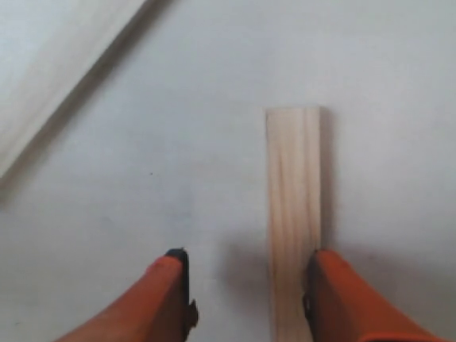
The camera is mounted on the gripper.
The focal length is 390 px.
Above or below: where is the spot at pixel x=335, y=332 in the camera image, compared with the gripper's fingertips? below
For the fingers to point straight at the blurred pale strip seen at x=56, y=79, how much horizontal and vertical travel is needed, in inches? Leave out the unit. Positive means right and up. (-2.6, 2.2)
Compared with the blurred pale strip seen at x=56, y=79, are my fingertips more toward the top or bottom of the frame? bottom
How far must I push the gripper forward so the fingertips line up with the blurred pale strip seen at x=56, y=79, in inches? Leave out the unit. 1.3
